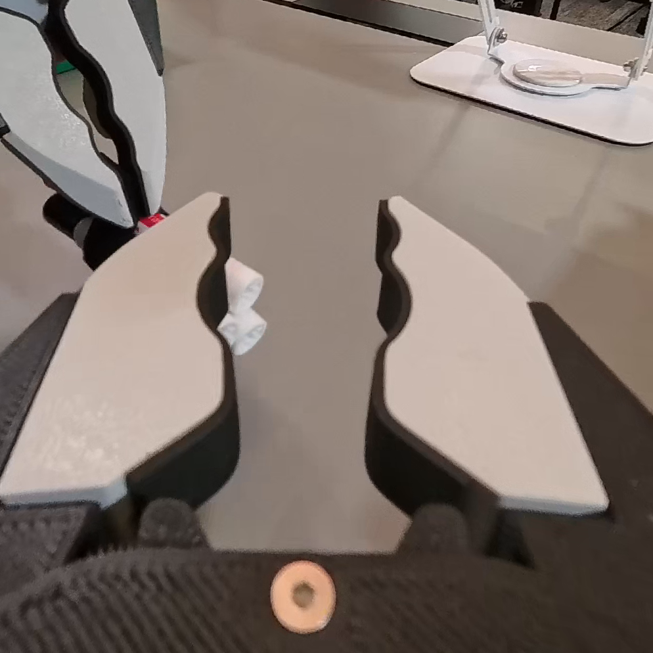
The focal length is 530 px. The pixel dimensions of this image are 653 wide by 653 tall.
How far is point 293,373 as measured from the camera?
25.7 cm

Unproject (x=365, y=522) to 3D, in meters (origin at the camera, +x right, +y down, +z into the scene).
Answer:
(0.014, 0.069, 0.215)

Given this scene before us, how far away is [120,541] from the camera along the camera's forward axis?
0.234 ft

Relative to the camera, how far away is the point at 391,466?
0.262 ft

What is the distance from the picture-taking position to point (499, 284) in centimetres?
10.0

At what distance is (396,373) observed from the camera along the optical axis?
82 mm

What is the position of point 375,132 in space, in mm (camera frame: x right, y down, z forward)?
(40, -163, 415)

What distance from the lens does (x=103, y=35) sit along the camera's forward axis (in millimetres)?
178

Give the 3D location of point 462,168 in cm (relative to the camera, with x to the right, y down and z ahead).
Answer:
(10.0, -12.1, 38.1)

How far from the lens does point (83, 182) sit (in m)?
0.19

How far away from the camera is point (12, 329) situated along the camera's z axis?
268mm

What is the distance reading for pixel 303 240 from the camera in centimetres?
32.3
